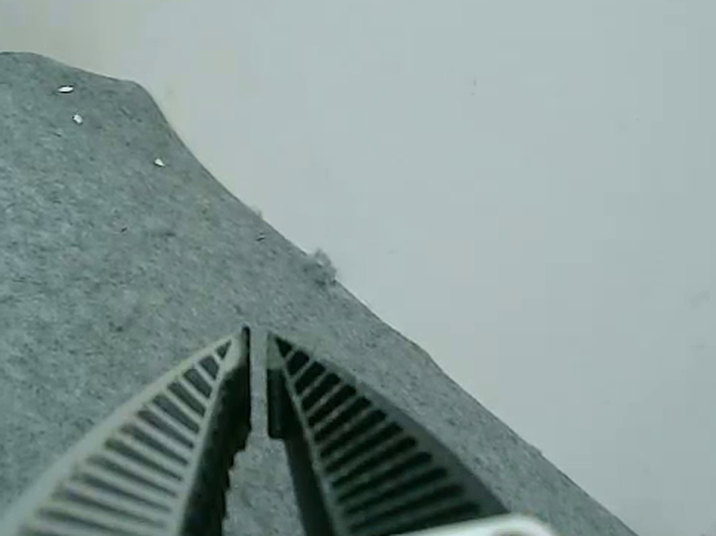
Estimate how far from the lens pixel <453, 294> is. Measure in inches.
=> 22.2 in.
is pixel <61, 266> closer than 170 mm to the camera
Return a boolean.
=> False
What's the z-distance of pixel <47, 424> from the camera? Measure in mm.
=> 249 mm.
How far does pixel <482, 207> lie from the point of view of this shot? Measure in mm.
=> 534 mm.
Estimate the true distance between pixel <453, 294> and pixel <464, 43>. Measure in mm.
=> 202 mm.
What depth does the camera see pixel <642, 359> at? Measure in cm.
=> 51.9 cm.
